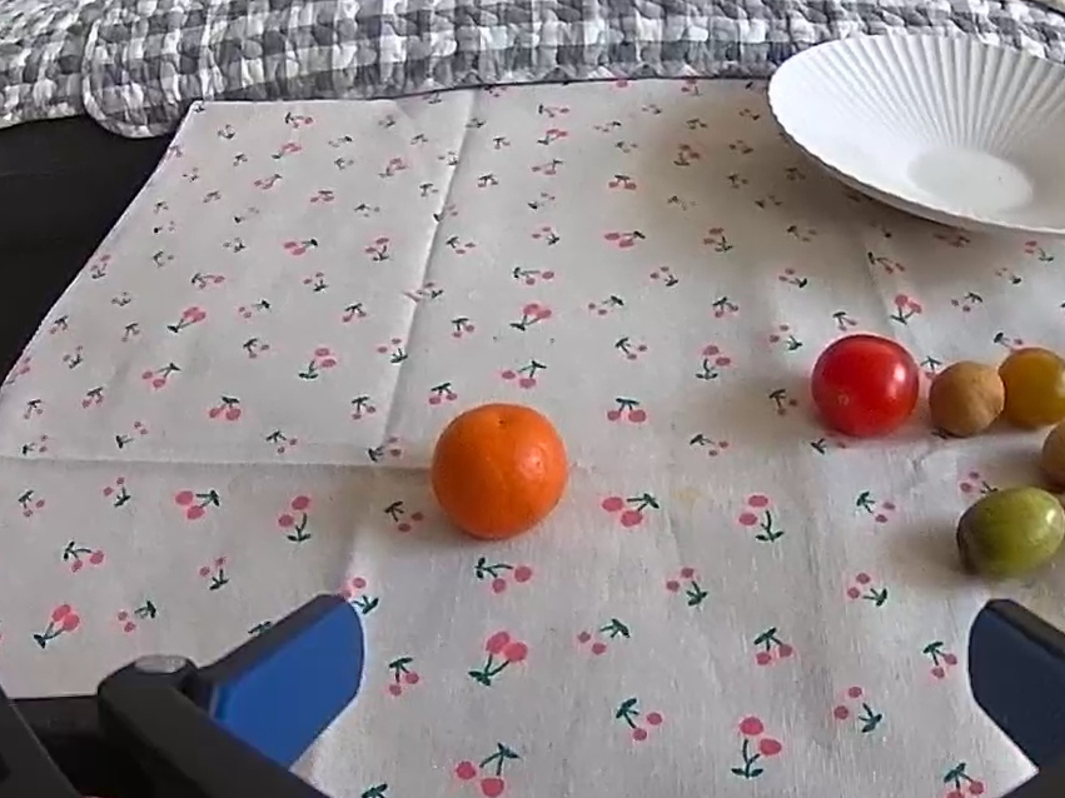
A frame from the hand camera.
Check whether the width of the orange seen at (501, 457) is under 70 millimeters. Yes
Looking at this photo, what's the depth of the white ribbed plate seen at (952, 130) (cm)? ~48.2 centimeters
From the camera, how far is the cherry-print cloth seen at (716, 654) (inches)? ~10.2 inches
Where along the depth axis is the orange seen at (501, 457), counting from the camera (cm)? ~27.4 centimeters
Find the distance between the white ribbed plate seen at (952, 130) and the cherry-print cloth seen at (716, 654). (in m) ~0.342 meters
